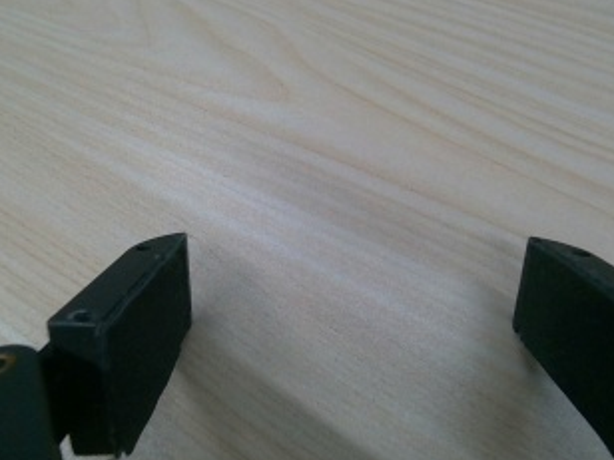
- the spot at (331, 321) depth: 0.104 m
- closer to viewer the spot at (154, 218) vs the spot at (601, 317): the spot at (601, 317)
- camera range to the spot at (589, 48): 0.150 m
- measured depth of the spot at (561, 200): 0.120 m
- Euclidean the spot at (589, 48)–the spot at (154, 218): 0.157 m
